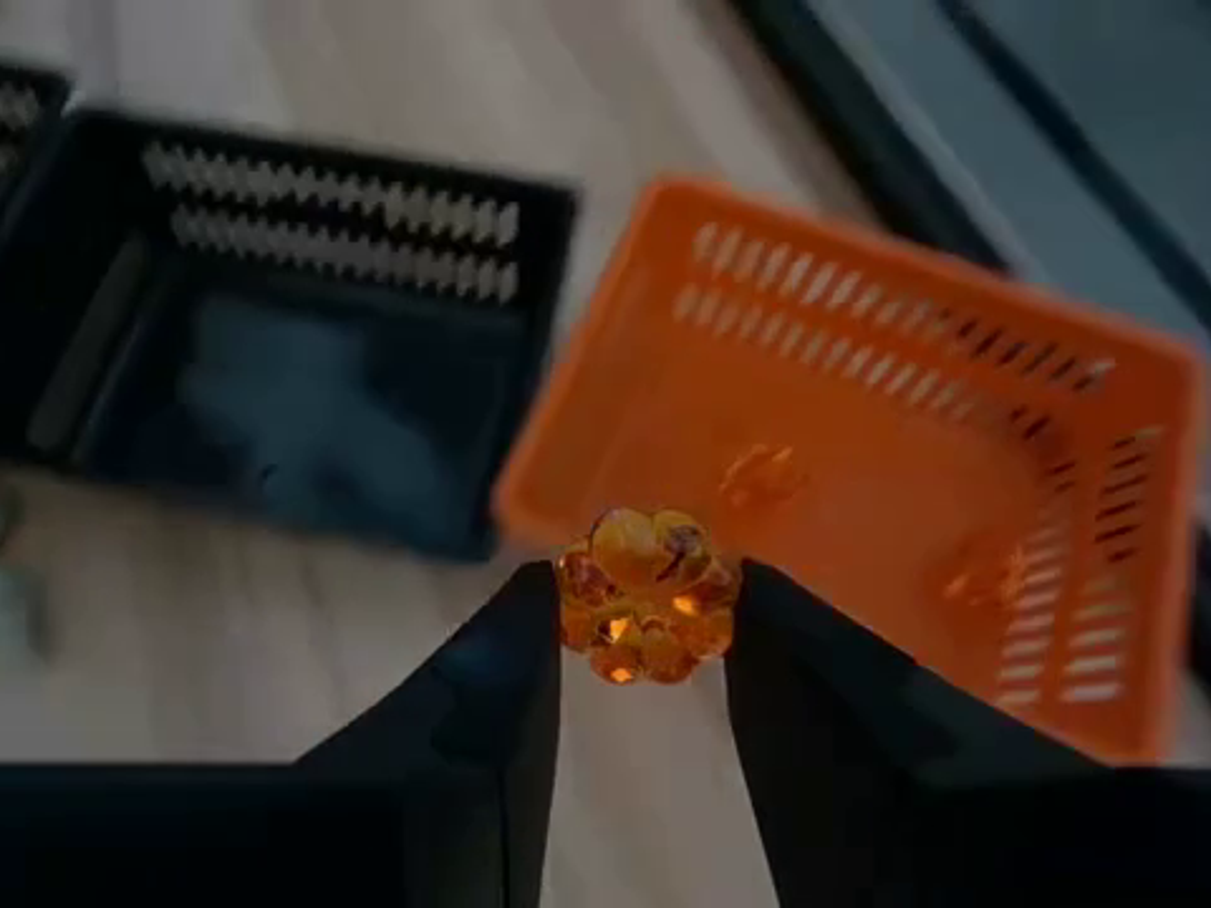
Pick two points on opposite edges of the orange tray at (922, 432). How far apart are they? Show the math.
True span ≈ 15.3 cm
Edge pixels: (575, 336), (1189, 569)
Span in the image = √((1189 - 575)² + (569 - 336)²) = 657 px
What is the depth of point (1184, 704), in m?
0.230
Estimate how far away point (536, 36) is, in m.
0.331
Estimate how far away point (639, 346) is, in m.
0.251
